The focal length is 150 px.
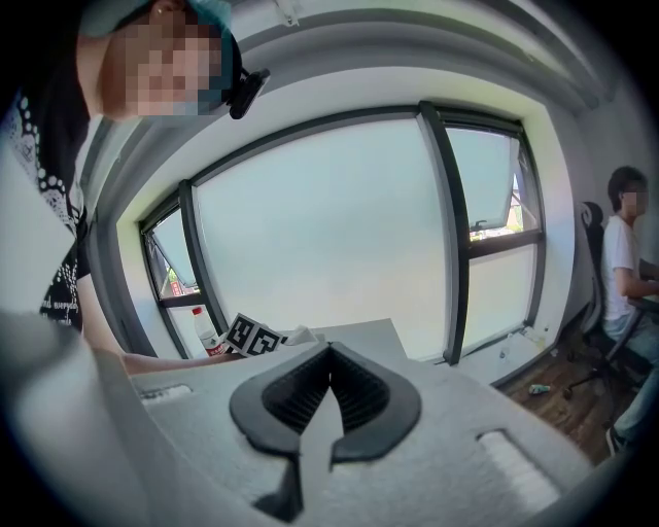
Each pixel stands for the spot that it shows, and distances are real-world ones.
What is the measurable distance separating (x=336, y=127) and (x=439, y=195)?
2.306 ft

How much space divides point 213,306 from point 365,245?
3.717 ft

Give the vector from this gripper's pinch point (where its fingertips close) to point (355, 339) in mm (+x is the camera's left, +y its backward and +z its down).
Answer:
(-89, -384, 202)

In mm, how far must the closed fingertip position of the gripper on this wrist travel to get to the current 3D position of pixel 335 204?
816

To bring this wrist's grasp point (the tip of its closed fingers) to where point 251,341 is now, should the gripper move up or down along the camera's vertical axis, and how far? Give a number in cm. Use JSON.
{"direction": "down", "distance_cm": 9.3}

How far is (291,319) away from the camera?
997 millimetres

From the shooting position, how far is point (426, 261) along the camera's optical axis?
83.1 centimetres

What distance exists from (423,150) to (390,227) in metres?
0.515

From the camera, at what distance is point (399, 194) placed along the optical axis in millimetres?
780

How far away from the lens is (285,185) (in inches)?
32.88

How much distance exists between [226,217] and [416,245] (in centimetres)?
121.5

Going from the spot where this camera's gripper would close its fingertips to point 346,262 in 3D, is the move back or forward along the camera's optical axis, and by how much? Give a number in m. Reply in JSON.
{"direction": "forward", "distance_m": 0.778}

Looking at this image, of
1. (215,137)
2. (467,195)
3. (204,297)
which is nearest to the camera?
(215,137)

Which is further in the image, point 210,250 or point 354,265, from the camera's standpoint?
point 210,250

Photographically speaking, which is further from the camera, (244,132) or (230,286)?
(230,286)

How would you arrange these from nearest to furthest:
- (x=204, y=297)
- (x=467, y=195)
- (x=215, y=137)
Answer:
1. (x=215, y=137)
2. (x=467, y=195)
3. (x=204, y=297)

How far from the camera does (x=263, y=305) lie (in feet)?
3.285

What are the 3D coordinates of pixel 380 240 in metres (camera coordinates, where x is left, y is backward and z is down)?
(-0.273, -0.840, -0.128)

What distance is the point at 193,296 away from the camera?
964 millimetres

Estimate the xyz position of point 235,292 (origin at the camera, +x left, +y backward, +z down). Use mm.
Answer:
(692, -1011, 213)

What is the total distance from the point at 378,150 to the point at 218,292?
143.5 cm

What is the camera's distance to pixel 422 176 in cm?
74.4

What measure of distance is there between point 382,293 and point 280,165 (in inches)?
38.65

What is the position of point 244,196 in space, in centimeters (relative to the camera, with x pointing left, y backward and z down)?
(55.1, -87.1, -42.7)

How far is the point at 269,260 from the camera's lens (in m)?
0.934

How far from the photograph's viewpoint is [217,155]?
2.396ft
